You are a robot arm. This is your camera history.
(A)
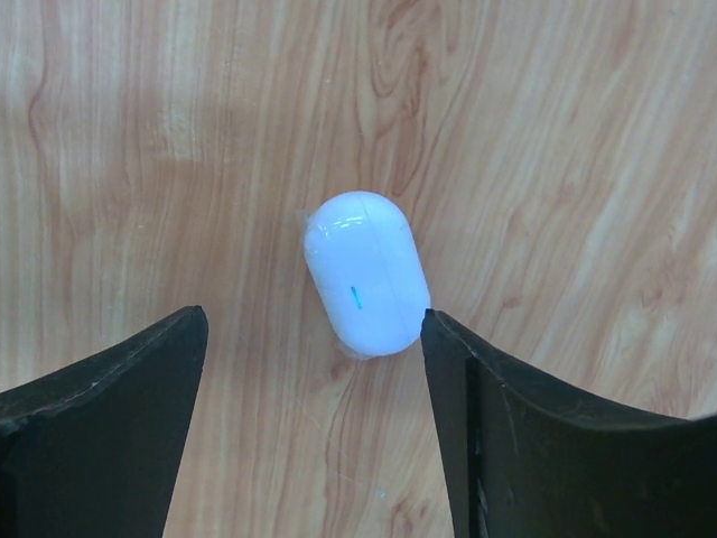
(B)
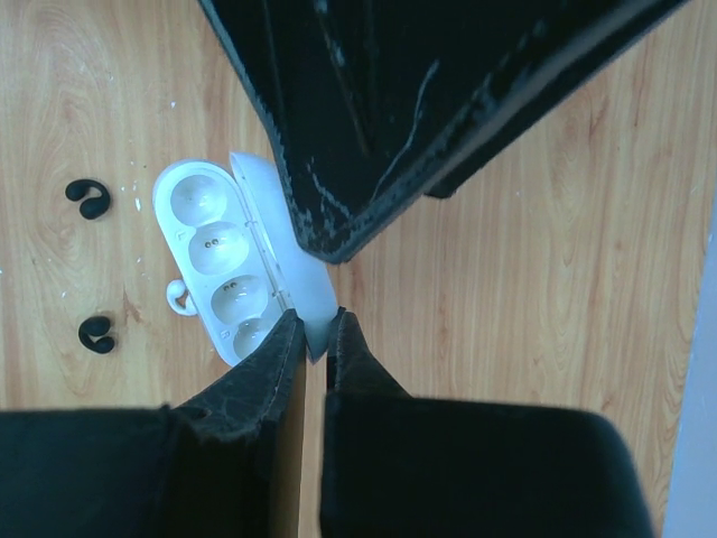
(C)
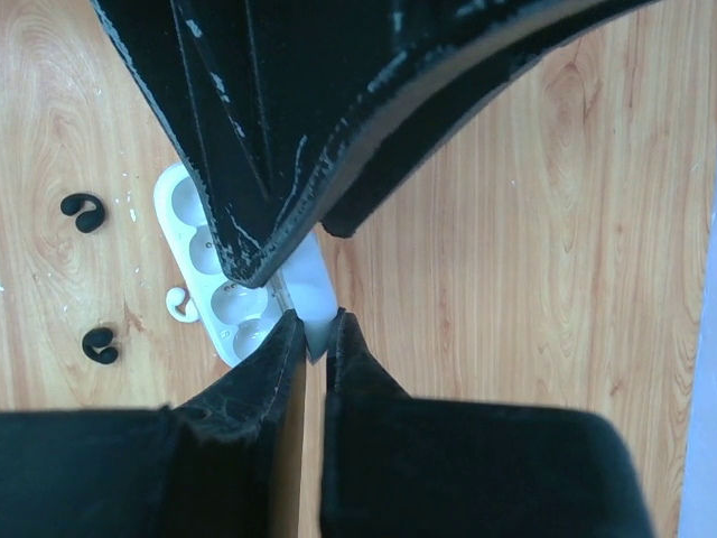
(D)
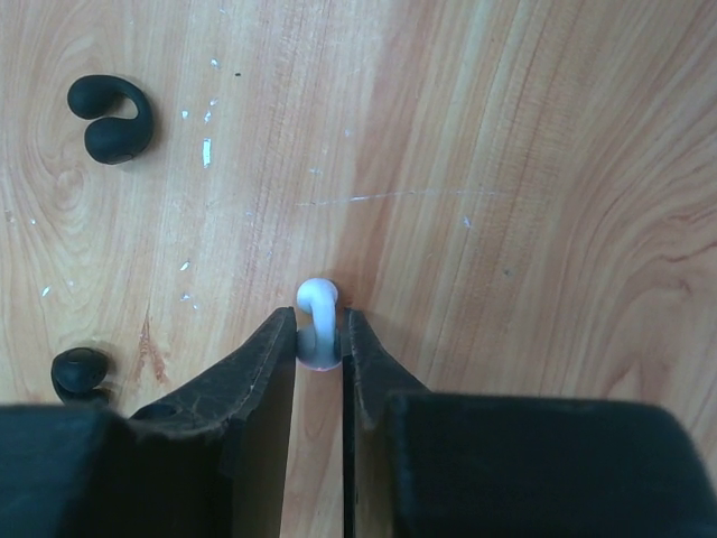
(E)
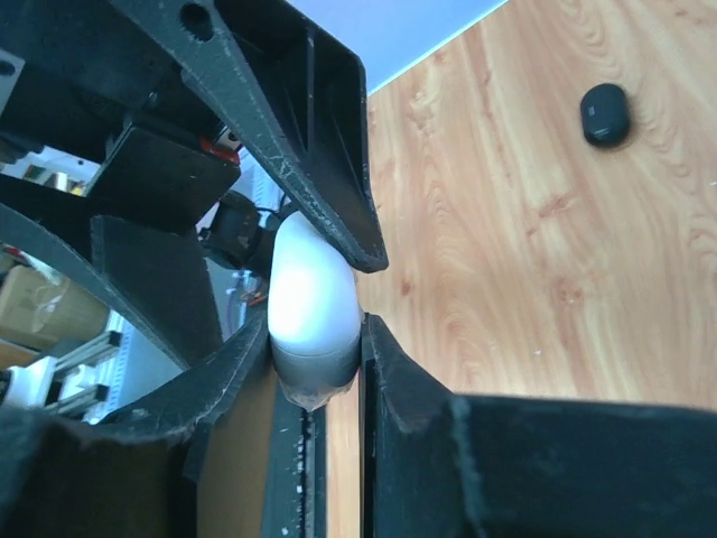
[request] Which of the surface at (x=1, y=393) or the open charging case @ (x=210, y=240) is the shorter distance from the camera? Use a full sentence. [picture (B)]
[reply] Comparing the surface at (x=1, y=393) with the open charging case @ (x=210, y=240), the nearer to the camera is the open charging case @ (x=210, y=240).
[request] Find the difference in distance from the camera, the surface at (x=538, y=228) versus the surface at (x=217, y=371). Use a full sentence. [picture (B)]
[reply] With the surface at (x=217, y=371) set to zero depth, the surface at (x=538, y=228) sits at 5.5cm.
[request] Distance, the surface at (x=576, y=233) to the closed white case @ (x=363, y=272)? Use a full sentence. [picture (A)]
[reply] The 3D distance between the surface at (x=576, y=233) and the closed white case @ (x=363, y=272) comes to 10.6cm.
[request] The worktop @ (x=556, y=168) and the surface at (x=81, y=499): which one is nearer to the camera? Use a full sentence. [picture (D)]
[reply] Checking the worktop @ (x=556, y=168) against the surface at (x=81, y=499), the one with less depth is the surface at (x=81, y=499).
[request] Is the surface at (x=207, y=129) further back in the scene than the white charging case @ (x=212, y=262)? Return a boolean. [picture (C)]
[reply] False
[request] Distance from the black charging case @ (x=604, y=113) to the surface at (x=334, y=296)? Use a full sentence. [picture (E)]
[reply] The estimated distance from the black charging case @ (x=604, y=113) to the surface at (x=334, y=296) is 41.6cm.
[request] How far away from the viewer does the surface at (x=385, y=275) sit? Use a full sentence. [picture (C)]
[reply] The distance between the lens and the surface at (x=385, y=275) is 37.8cm.
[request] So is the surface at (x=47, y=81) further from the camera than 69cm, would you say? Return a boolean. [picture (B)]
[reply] False
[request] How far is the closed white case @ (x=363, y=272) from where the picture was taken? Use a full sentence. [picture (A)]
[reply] The closed white case @ (x=363, y=272) lies at roughly 17.3cm from the camera.
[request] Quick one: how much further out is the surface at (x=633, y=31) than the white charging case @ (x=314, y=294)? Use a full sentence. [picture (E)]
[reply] Behind the white charging case @ (x=314, y=294), at a greater camera distance, sits the surface at (x=633, y=31), by 36.3cm.
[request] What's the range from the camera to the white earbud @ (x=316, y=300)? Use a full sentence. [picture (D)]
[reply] The scene depth at the white earbud @ (x=316, y=300) is 15.0cm.
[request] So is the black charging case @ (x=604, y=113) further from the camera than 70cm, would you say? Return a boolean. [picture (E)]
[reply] False
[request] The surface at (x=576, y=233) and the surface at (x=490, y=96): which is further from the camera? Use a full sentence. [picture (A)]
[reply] In terms of distance to the camera, between the surface at (x=576, y=233) and the surface at (x=490, y=96) the larger belongs to the surface at (x=576, y=233).
